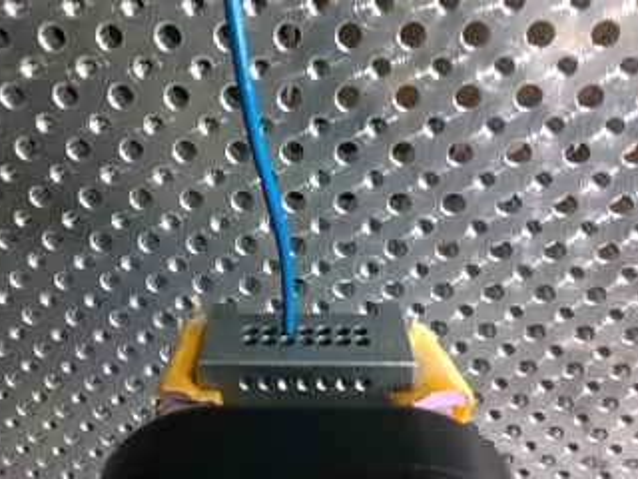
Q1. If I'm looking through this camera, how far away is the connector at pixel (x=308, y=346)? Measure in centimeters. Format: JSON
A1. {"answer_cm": 12.5}

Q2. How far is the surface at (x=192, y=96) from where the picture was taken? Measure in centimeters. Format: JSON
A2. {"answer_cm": 21.2}

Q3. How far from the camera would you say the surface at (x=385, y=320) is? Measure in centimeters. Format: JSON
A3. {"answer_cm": 13.3}

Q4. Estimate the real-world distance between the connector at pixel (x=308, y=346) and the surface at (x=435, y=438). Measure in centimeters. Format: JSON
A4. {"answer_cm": 4.5}

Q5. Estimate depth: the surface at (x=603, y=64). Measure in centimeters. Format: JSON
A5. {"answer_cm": 20.1}

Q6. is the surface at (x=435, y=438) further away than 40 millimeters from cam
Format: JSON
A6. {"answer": true}

